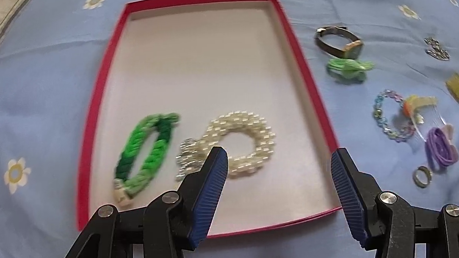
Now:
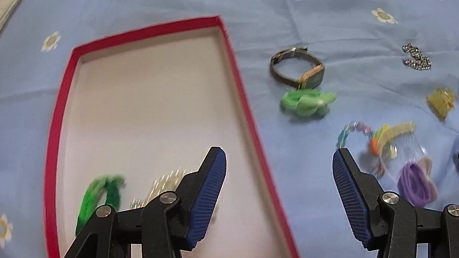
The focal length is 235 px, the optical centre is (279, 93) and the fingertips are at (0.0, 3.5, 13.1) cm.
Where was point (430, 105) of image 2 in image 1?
[448, 88]
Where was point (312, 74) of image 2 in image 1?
[353, 46]
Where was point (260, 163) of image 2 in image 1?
[314, 110]
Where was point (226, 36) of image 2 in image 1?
[279, 7]
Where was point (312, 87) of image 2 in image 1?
[352, 58]
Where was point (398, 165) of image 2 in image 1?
[425, 129]
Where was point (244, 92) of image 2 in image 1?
[299, 51]
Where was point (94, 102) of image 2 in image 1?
[146, 52]
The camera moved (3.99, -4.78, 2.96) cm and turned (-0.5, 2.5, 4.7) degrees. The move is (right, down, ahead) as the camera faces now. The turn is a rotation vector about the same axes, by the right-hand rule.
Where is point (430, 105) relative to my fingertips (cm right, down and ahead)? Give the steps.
Match in image 1: (448, 88)
Lens distortion: too large to triangulate
Depth by eye: about 27.3 cm
Right of the camera: about 20.7 cm
Down from the camera: about 1.7 cm
From the fingertips = (right, down, depth) - fingertips = (20.7, 1.7, 27.3) - (0.0, 3.5, 13.1) = (20.7, -1.8, 14.2) cm
Is that point where the fingertips would close? no
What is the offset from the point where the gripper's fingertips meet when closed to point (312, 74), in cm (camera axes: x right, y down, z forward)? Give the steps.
Match in image 1: (353, 46)
Lens distortion: too large to triangulate
Depth by eye: about 25.2 cm
Right of the camera = (x - centre x) * depth / focal length = (312 - 279) * 25.2 / 235 = 3.5 cm
Down from the camera = (y - centre y) * depth / focal length = (74 - 93) * 25.2 / 235 = -2.0 cm
From the fingertips = (right, down, depth) - fingertips = (3.5, -2.0, 25.2) - (0.0, 3.5, 13.1) = (3.5, -5.5, 12.1) cm
Is that point where the fingertips would close? no
